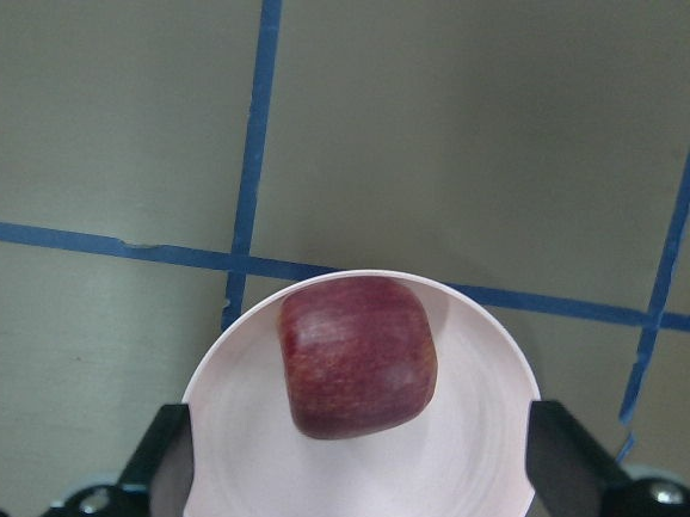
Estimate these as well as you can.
Q: how far is the hand from the apple near (359, 357) at the finger tips
Report lengths in m. Roughly is fine. Format: JSON
A: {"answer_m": 0.07}
Q: Tell me whether the jaws would still fall short of the plate near (429, 494) once pushed 0.089 meters along their axis. Format: JSON
A: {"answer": true}
Q: Q: lateral offset of the plate near (429, 494) from the end effector's fingertips. Report lengths in m. Roughly is fine. Format: JSON Use signs: + is left.
A: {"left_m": -0.05}
